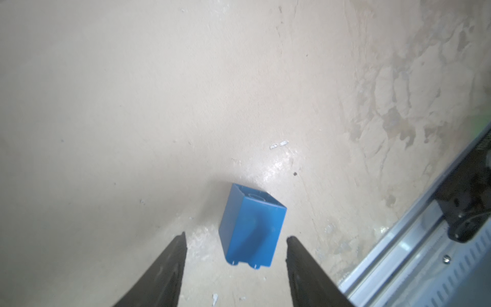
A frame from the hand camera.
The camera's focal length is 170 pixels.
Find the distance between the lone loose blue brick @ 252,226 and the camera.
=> 11 cm
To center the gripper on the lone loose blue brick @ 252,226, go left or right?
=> right
